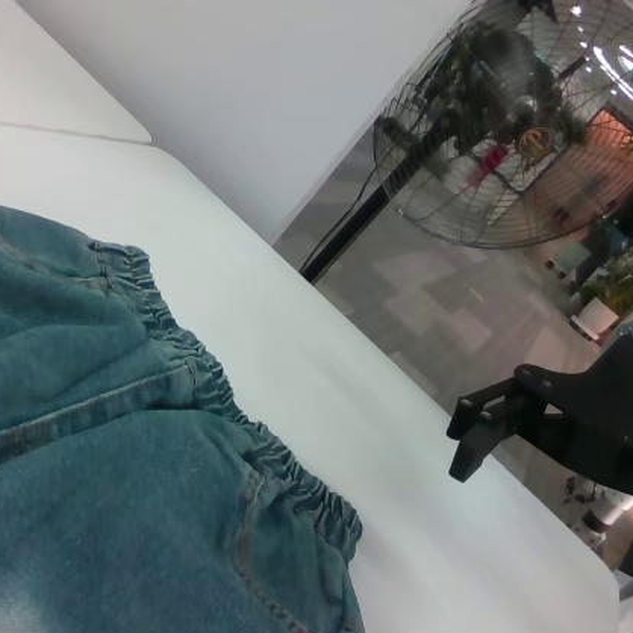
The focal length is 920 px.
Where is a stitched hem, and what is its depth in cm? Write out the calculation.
Pixel: (123, 264)
Opposite edges: (100, 243), (354, 554)
Apparent size = sqrt((354 - 100)**2 + (554 - 243)**2) = 402 px
Physical size ~ 23.9 cm
Depth = focal length * physical size / apparent size = 920 * 23.9 / 402 = 54.7 cm
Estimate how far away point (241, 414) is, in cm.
53.7
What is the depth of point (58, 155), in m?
0.70
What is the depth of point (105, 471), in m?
0.41
